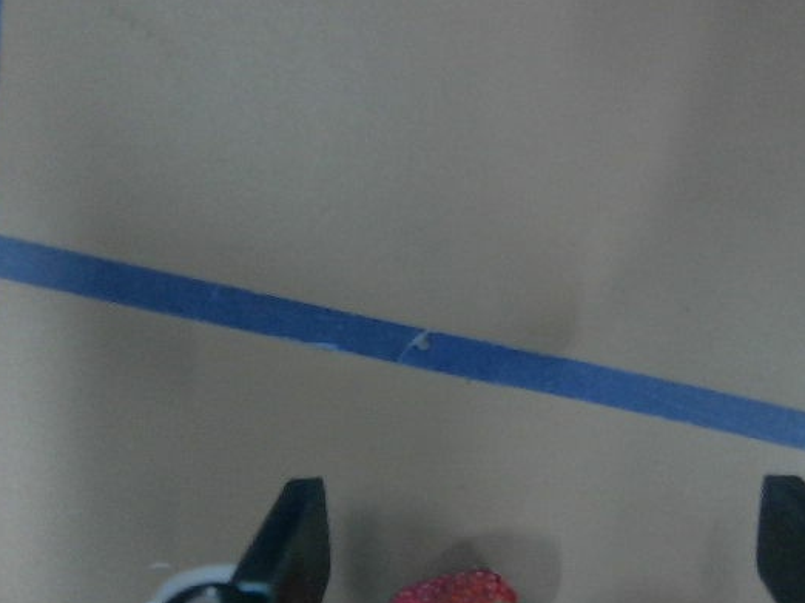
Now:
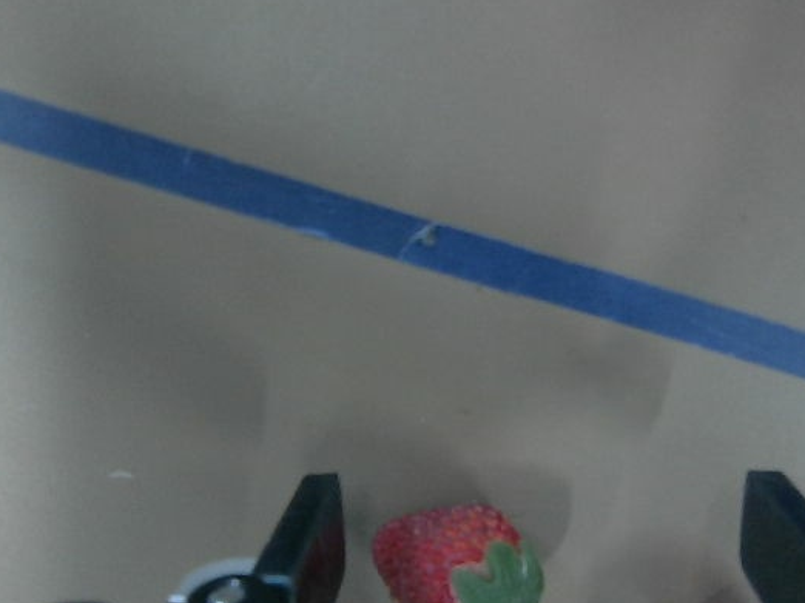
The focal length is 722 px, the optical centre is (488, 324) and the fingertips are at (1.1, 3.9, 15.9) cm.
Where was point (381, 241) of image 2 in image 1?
[383, 349]
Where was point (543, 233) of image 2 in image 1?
[521, 332]
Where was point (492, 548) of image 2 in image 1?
out of view
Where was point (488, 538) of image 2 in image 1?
[490, 600]
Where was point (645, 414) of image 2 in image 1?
[621, 477]
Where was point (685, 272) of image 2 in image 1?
[643, 355]
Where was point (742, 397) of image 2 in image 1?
[703, 457]
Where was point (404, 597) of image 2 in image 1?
out of view
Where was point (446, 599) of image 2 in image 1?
out of view
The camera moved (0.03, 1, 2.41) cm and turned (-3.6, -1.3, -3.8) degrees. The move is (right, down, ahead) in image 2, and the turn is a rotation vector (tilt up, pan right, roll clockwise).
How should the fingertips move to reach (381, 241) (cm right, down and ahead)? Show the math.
In image 1: (383, 349)
Lens distortion: small
Without the rotation = (383, 349) rotated by (3.6, 1.3, 3.8) degrees = (400, 297)
Shift in y = 297 - 241 = 56 px
Pixels from centre = 297 - 324 = -27 px
Depth = (focal length × move down - pixels from centre × move ahead) / shift = (722 × 1 - (-27) × 2.41) / 56 = (722 - (-65.07)) / 56 = 787.07 / 56 = 14.1 cm
Right of the camera = (x - centre x) × depth / focal length = (381 - 488) × 14.1 / 722 = -2.1 cm
Down from the camera = (y - centre y) × depth / focal length = (241 - 324) × 14.1 / 722 = -1.6 cm
Offset = (right, down, depth) - fingertips = (-2.1, -1.6, 14.1) - (1.1, 3.9, 15.9) = (-3.2, -5.5, -1.8) cm
If I closed now, would that point be between the fingertips? no
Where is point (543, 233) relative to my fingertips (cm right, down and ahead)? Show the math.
In image 1: (521, 332)
Lens distortion: small
Without the rotation = (521, 332) rotated by (3.6, 1.3, 3.8) degrees = (538, 289)
Shift in y = 289 - 233 = 56 px
Pixels from centre = 289 - 324 = -35 px
Depth = (focal length × move down - pixels from centre × move ahead) / shift = (722 × 1 - (-35) × 2.41) / 56 = (722 - (-84.35)) / 56 = 806.35 / 56 = 14.4 cm
Right of the camera = (x - centre x) × depth / focal length = (543 - 488) × 14.4 / 722 = 1.1 cm
Down from the camera = (y - centre y) × depth / focal length = (233 - 324) × 14.4 / 722 = -1.8 cm
Offset = (right, down, depth) - fingertips = (1.1, -1.8, 14.4) - (1.1, 3.9, 15.9) = (0.0, -5.7, -1.5) cm
If I closed now, would that point be between the fingertips? no
